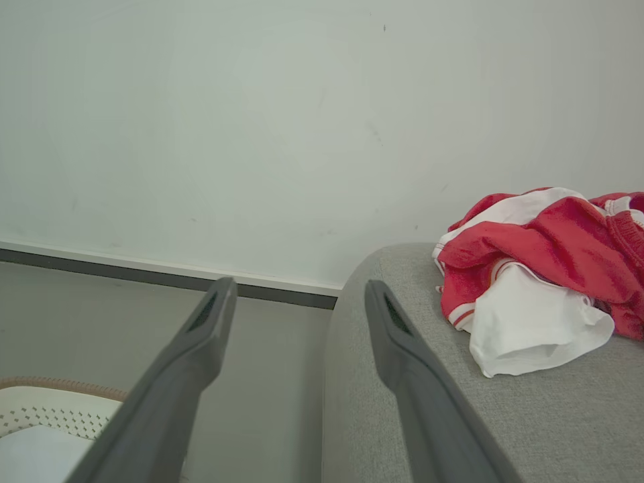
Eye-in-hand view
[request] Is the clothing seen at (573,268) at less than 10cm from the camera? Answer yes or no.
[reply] no
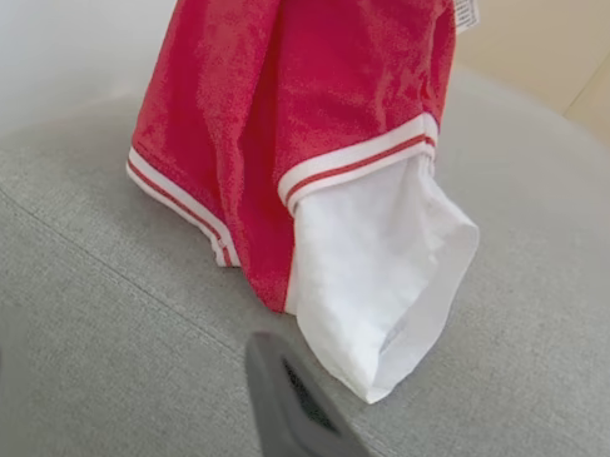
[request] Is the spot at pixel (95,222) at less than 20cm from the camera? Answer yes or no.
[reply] no
